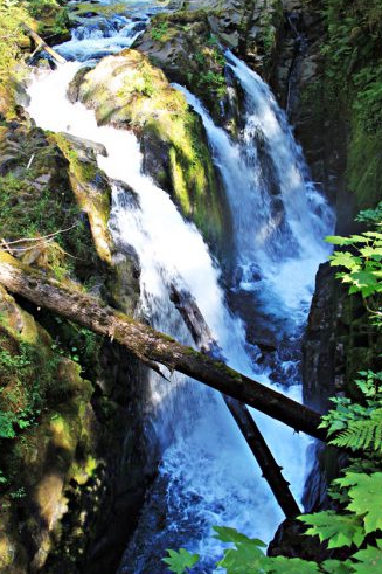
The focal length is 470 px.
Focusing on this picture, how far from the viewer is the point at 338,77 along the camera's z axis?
1280 centimetres

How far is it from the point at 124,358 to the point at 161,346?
150 cm

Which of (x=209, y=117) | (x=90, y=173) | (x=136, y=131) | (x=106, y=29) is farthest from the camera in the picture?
(x=106, y=29)

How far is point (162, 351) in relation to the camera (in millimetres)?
4767

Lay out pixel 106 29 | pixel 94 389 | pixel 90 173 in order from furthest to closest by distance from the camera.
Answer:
pixel 106 29 → pixel 90 173 → pixel 94 389

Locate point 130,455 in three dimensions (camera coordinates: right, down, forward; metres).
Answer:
(-0.77, 2.12, 6.07)

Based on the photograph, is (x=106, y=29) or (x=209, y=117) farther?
(x=106, y=29)

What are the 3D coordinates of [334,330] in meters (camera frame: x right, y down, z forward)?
(2.17, 0.65, 7.12)

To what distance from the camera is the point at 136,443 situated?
20.6 feet

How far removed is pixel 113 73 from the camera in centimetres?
1027

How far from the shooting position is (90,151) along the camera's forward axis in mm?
7895

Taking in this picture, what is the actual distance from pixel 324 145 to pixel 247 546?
13174 millimetres

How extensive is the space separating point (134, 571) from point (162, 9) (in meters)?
16.1

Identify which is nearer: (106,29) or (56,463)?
(56,463)

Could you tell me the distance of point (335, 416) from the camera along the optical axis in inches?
103

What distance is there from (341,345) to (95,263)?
11.2 feet

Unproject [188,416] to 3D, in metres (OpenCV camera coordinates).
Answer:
(-0.04, 2.03, 7.53)

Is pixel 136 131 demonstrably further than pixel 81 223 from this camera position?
Yes

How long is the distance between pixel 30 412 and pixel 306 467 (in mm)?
4199

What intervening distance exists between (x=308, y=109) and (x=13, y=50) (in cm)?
809

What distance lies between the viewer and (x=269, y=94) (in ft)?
43.4

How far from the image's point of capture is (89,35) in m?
13.4

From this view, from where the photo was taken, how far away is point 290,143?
13.2 m
